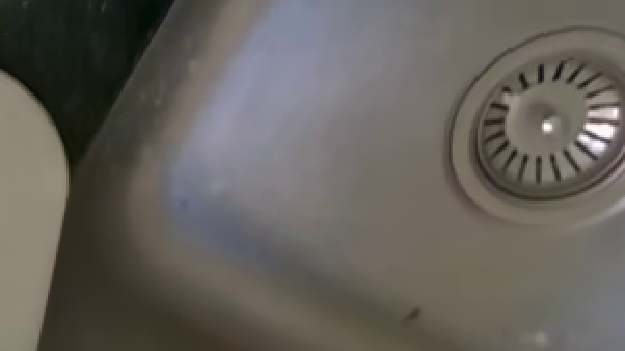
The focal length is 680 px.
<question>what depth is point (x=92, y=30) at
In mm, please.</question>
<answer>152 mm</answer>
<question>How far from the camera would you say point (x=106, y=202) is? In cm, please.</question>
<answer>17.6 cm</answer>
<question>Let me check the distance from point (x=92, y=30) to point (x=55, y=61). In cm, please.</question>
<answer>1.2 cm</answer>
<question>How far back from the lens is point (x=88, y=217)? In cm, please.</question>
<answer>17.6 cm</answer>
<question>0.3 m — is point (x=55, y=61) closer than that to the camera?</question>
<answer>Yes</answer>
